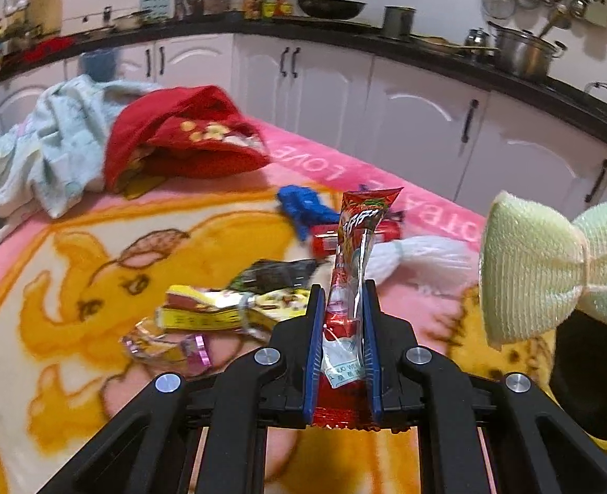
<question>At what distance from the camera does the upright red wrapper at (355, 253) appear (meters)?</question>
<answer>0.12 meters</answer>
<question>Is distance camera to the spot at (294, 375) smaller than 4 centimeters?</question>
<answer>No</answer>
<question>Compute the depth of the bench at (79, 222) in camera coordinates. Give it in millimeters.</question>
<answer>330 millimeters</answer>
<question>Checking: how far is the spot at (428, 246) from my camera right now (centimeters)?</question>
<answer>29 centimeters</answer>
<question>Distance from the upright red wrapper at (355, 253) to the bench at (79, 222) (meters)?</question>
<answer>0.37 meters</answer>
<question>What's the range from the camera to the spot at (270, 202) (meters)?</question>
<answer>0.40 meters</answer>
